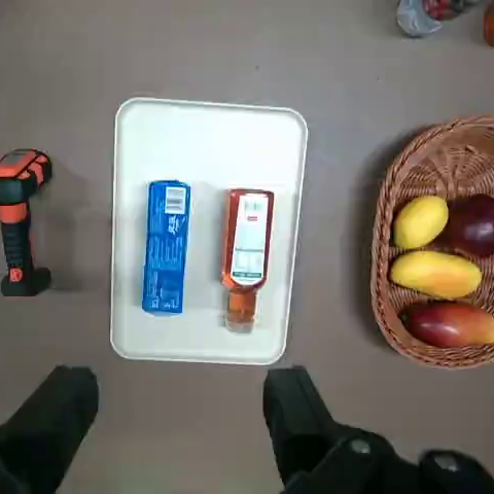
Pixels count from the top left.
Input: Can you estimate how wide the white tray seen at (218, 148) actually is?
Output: roughly 0.26 m
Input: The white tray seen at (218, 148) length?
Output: roughly 0.38 m
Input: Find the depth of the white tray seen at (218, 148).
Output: roughly 0.56 m
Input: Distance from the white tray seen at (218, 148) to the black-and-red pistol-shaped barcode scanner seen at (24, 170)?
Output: roughly 0.26 m
